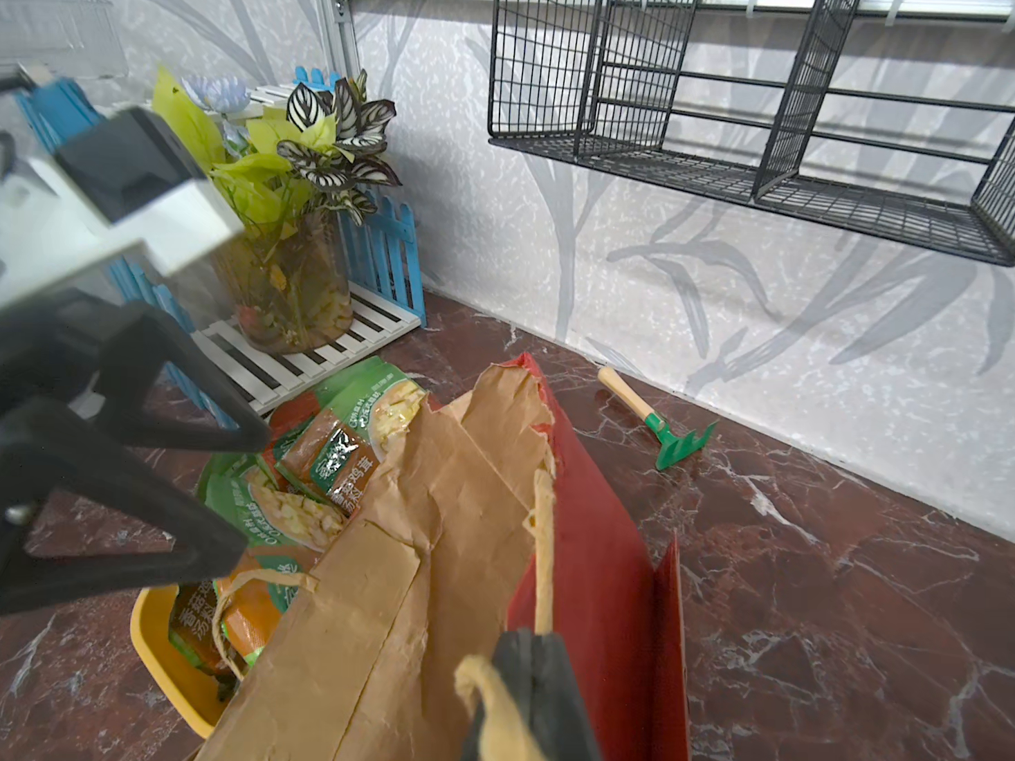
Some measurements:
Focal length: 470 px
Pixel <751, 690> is 0 inches above the work surface.
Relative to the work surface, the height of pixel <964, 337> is 6 inches.
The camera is 15 inches above the work surface.
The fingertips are 11 inches off the work surface.
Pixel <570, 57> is 13 inches above the work surface.
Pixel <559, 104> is 11 inches above the work surface.
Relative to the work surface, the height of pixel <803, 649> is 0 inches.
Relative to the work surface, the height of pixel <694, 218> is 8 inches.
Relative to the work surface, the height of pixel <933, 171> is 11 inches.
